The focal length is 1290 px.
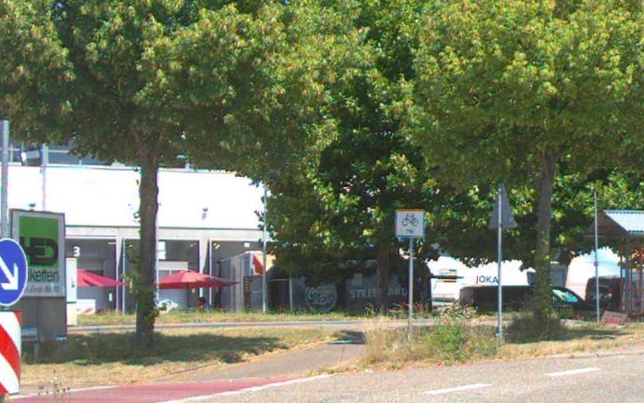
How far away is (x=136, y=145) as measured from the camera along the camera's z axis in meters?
23.4

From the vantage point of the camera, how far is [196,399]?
54.7 feet

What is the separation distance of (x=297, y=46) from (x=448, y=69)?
2858mm

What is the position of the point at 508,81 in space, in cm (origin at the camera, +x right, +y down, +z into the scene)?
(332, -204, 2298)

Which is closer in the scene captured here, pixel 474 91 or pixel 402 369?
pixel 402 369

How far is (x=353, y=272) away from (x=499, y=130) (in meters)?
15.1

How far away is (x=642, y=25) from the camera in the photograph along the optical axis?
22765mm

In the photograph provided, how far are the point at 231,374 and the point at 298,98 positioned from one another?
175 inches

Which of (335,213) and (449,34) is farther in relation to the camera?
(335,213)

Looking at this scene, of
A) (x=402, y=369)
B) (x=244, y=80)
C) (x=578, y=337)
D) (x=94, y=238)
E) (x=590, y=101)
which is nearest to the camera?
(x=402, y=369)

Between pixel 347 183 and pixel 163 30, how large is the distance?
52.6 ft

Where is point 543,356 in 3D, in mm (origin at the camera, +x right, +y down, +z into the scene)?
(3618, 2413, 20905)

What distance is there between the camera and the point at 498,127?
80.3ft

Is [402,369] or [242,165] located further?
[242,165]

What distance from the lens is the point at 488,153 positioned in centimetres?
2487

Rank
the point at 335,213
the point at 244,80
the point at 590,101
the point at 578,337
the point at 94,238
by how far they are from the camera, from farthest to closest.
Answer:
the point at 94,238 → the point at 335,213 → the point at 578,337 → the point at 590,101 → the point at 244,80

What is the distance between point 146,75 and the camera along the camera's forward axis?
2237 centimetres

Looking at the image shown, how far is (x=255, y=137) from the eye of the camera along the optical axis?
21759 mm

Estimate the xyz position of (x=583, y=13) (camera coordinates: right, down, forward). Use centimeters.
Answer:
(467, -323, 2300)

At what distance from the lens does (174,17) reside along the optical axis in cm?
2147

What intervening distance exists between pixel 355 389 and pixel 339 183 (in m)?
17.6

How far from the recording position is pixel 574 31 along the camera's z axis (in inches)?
907

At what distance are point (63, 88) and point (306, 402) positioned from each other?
8.15 meters
